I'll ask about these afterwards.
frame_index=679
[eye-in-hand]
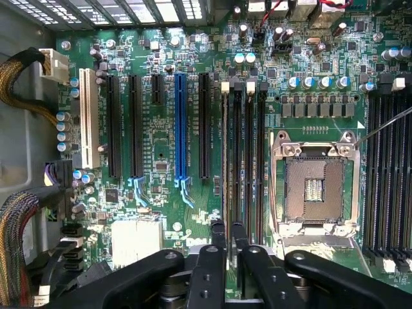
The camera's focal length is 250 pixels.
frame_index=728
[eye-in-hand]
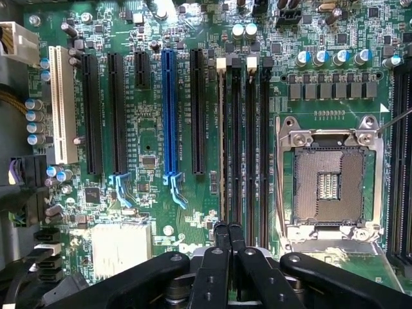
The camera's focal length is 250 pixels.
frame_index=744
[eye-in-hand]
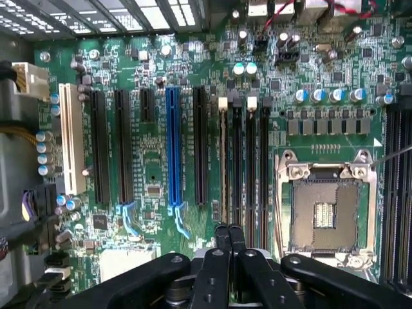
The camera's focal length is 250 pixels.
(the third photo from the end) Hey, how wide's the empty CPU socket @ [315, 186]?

Around 4.9 cm.

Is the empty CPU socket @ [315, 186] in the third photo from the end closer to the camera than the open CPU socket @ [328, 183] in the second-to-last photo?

Nope.

